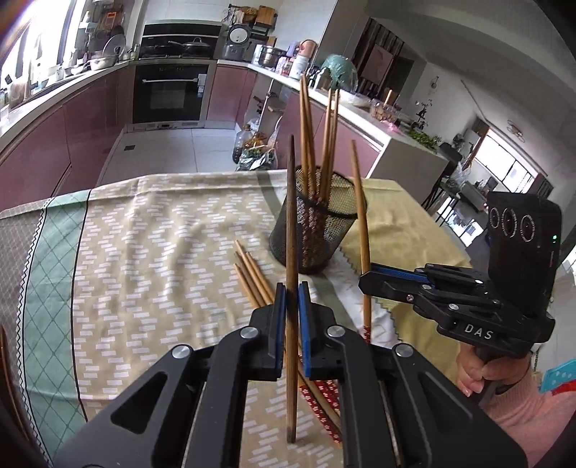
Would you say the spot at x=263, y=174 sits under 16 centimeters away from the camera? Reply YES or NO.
NO

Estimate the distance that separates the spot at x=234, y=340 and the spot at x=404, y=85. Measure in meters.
About 5.009 meters apart.

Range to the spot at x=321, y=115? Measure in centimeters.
About 99.5 centimeters.

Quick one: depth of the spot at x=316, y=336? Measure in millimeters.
Around 81 millimeters.

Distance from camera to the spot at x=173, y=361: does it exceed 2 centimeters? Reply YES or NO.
YES

